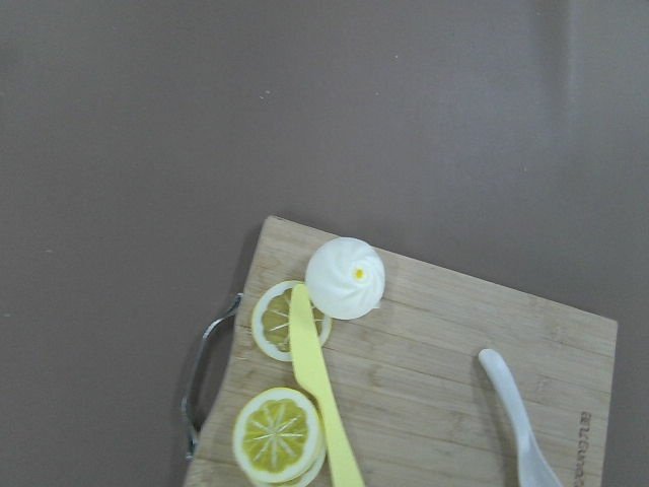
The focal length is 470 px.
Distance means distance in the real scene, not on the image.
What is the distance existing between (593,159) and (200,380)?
42.2 cm

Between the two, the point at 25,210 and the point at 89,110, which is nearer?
the point at 25,210

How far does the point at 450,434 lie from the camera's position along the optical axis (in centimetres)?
36.7

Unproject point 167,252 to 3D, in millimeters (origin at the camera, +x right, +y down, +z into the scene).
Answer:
(-114, 4, 344)

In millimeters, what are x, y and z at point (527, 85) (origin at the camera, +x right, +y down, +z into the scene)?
(200, -158, 465)

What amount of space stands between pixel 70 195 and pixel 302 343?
195 millimetres

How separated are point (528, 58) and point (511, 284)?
0.762ft

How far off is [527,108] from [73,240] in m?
0.416

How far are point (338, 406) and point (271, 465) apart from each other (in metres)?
0.064

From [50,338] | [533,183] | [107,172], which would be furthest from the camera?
[533,183]

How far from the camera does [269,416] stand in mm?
317

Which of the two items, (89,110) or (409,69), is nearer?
(89,110)

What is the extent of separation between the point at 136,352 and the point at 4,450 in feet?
0.313

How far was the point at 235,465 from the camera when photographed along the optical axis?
0.319m

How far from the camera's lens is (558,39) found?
1.596ft

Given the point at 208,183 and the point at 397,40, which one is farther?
the point at 397,40

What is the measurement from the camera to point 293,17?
41.0 centimetres

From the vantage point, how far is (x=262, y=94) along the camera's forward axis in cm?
38.9

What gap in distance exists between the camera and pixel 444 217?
0.412m

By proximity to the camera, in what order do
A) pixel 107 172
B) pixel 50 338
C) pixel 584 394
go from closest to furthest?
pixel 50 338, pixel 107 172, pixel 584 394

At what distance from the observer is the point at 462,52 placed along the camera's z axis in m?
0.451

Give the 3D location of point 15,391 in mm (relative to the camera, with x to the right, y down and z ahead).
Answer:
(-199, 93, 301)

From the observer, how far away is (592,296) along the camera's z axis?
436 mm
